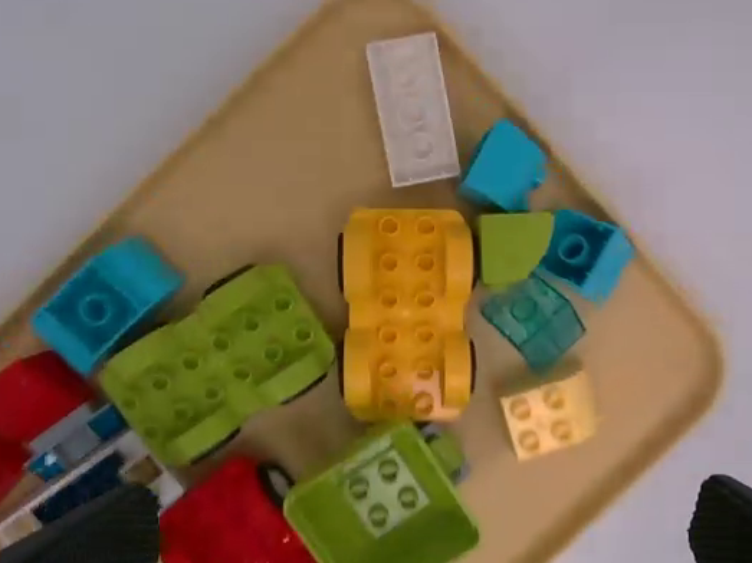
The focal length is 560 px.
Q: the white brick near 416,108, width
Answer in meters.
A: Around 0.033 metres, I'd say.
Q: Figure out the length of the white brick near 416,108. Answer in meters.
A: Somewhere around 0.067 metres.
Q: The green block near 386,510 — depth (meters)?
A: About 0.257 metres.
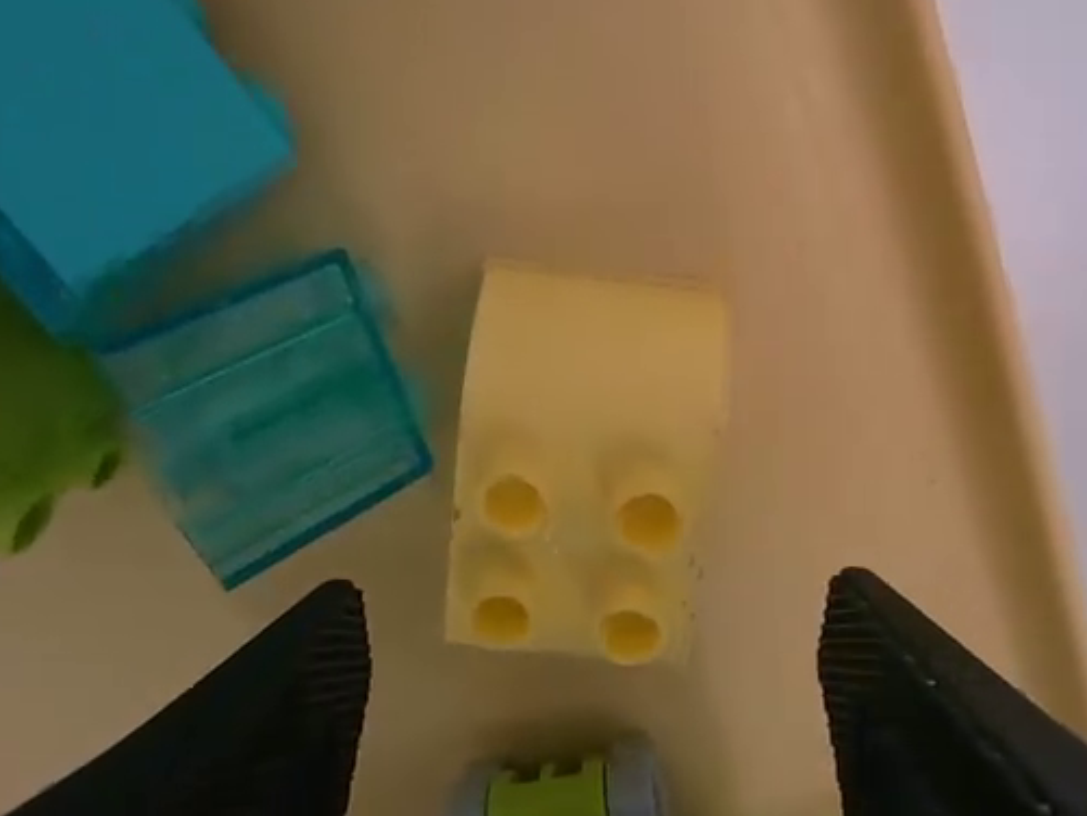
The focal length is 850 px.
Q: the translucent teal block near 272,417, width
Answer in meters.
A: Around 0.032 metres, I'd say.
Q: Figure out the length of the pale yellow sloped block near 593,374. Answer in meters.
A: Somewhere around 0.049 metres.
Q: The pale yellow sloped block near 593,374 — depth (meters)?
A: About 0.104 metres.
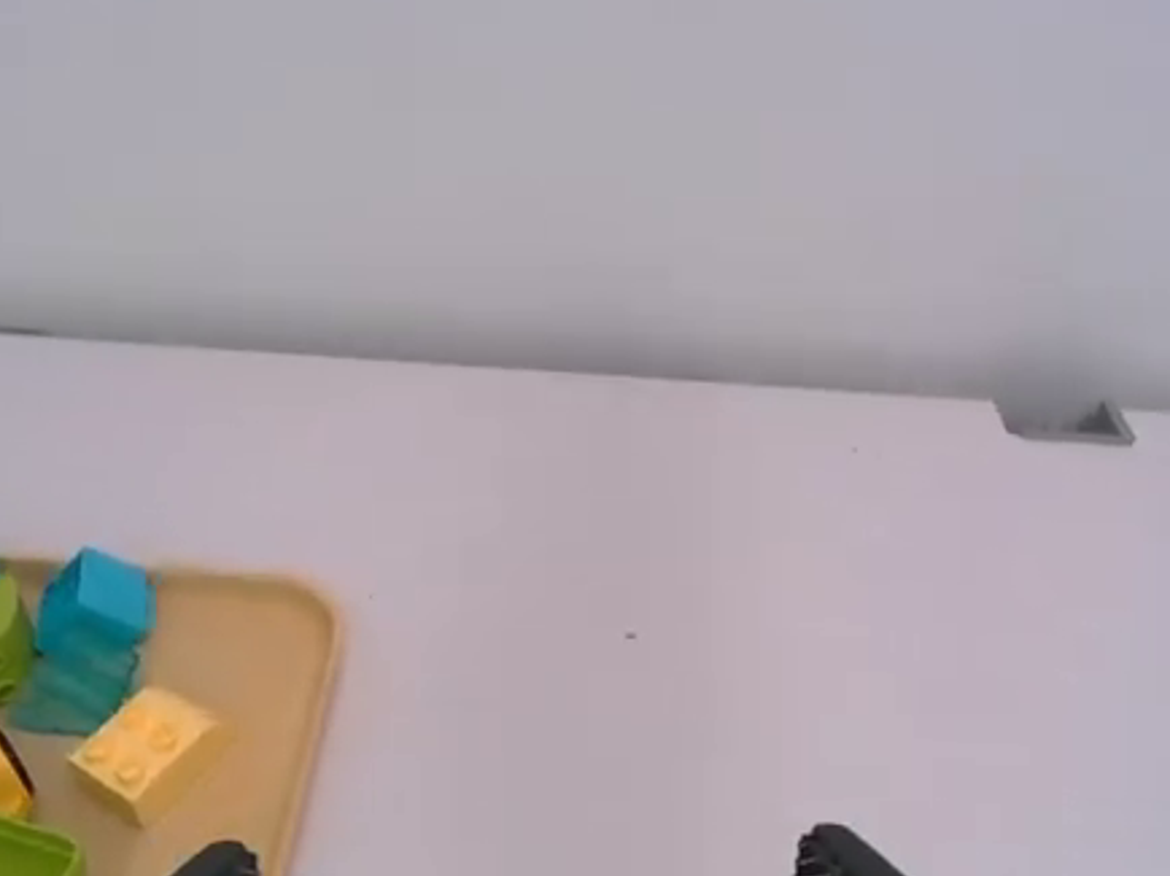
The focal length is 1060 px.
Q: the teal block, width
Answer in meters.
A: Around 0.028 metres, I'd say.
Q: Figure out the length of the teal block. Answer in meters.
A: Somewhere around 0.041 metres.
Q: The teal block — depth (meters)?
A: About 0.390 metres.
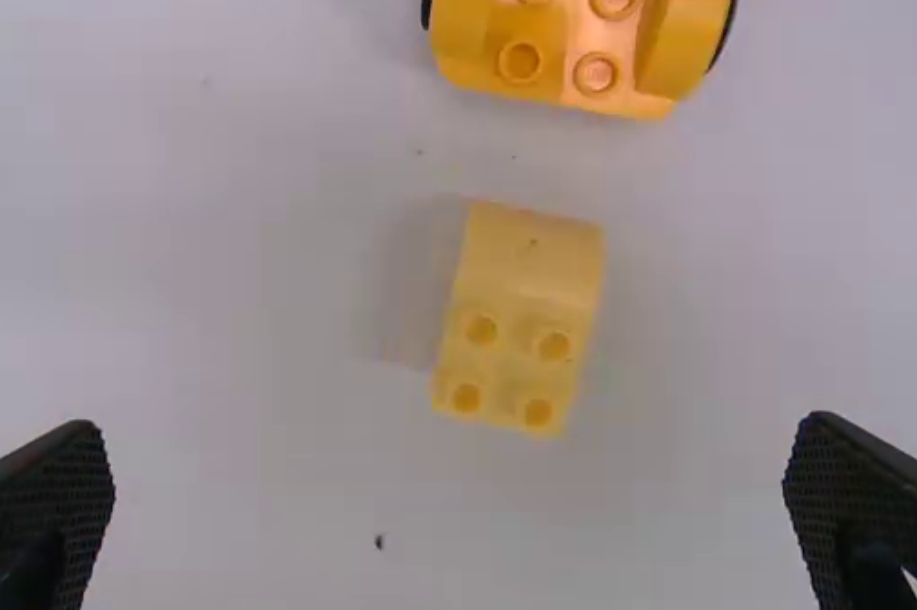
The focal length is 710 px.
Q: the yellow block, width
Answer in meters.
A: Around 0.030 metres, I'd say.
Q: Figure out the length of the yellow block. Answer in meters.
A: Somewhere around 0.048 metres.
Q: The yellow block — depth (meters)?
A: About 0.152 metres.
